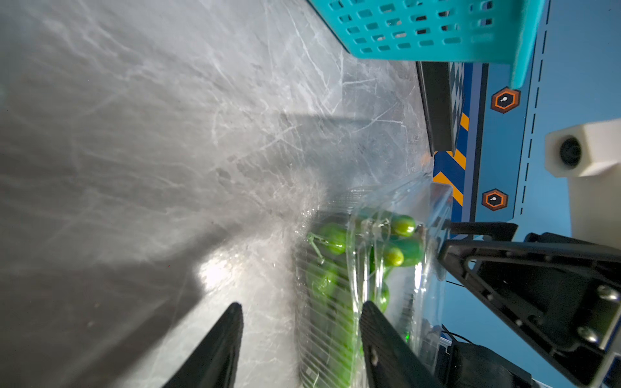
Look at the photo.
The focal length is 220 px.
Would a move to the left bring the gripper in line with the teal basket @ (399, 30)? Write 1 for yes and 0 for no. 0
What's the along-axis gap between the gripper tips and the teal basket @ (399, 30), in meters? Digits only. 0.095
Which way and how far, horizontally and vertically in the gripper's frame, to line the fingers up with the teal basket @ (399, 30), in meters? right: 0.057, up: 0.110
